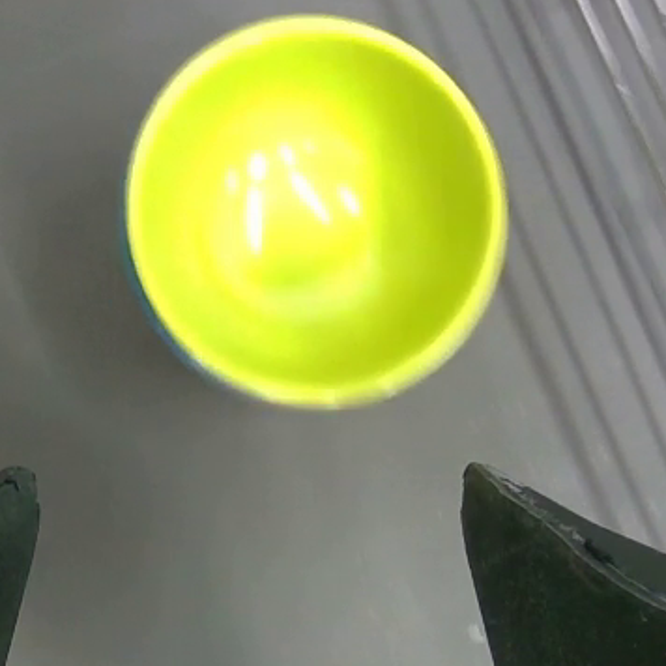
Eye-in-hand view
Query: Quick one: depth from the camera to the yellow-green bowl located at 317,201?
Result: 261 millimetres
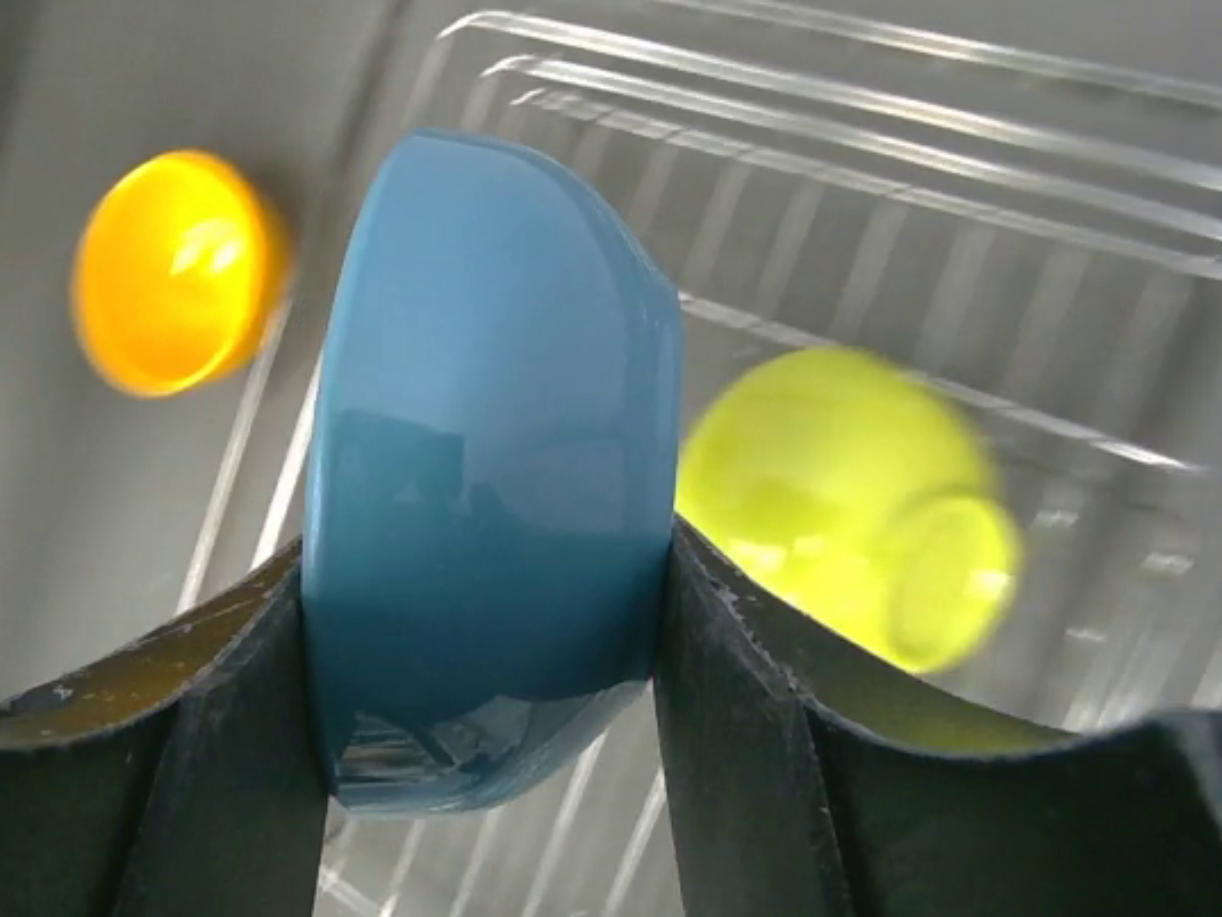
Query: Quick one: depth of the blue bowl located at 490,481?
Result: 107 millimetres
